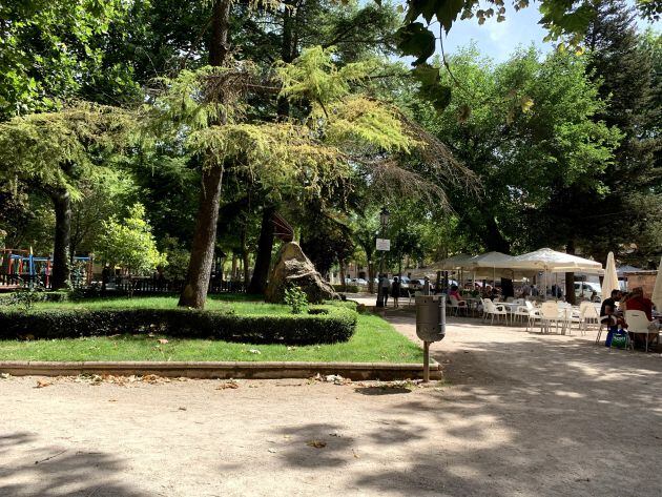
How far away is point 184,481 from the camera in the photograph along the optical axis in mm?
3561

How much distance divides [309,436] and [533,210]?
79.3 ft

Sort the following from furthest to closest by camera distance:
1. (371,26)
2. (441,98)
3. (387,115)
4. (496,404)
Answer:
(371,26), (387,115), (496,404), (441,98)

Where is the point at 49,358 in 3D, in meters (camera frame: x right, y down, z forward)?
(-4.28, 1.68, 7.54)

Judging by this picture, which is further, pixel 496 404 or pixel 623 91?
pixel 623 91

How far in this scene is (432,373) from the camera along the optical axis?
776cm

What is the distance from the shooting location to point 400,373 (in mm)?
7738

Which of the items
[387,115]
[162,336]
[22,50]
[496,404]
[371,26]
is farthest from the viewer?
[371,26]

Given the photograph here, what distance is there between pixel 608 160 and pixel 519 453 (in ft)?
85.1

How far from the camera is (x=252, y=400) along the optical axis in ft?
20.6

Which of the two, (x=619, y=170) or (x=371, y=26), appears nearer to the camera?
(x=371, y=26)

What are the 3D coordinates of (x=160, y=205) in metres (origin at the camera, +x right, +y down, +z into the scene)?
(-7.82, -1.97, 22.70)

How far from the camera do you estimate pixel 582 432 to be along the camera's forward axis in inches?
203

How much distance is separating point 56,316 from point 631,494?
8.97 meters

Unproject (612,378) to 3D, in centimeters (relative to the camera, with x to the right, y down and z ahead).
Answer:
(460, 213, 811)

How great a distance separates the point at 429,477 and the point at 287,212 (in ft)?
61.7

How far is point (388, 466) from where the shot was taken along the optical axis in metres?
4.04

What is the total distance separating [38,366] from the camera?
23.9ft

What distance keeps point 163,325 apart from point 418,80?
794 cm

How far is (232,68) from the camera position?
32.8ft

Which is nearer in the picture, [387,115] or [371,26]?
[387,115]

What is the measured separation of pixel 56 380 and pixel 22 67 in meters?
8.74

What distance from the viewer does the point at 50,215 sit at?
35.9 m
